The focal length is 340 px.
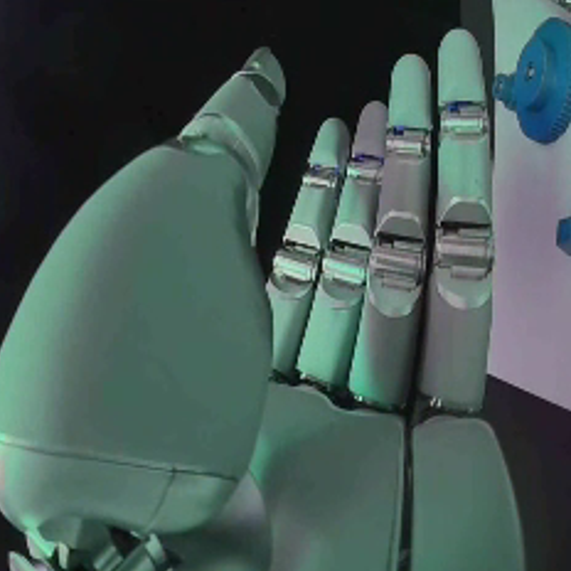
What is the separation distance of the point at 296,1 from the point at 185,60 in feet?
0.800

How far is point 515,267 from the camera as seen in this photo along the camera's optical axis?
193mm

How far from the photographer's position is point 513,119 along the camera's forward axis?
0.678 feet

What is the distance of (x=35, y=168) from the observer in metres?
0.603

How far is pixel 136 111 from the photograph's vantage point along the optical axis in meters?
0.584

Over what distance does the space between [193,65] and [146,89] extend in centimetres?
10.7

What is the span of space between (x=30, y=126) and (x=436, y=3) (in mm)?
947

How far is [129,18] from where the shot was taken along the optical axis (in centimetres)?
58.3

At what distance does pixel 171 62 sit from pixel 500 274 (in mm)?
632

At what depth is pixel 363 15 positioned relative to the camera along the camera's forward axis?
0.545 m

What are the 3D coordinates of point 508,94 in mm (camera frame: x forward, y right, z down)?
(186, 155, -91)

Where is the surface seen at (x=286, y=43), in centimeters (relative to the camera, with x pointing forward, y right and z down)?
(55.9, 1.2, -36.0)

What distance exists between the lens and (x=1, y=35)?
2.017 feet

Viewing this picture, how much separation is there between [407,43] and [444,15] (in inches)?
4.49

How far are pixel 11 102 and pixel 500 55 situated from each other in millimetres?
993

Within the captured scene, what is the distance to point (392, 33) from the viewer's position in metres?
0.541

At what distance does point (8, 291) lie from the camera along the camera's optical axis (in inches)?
23.96

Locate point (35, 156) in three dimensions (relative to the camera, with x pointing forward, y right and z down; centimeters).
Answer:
(60.2, -57.2, -21.6)
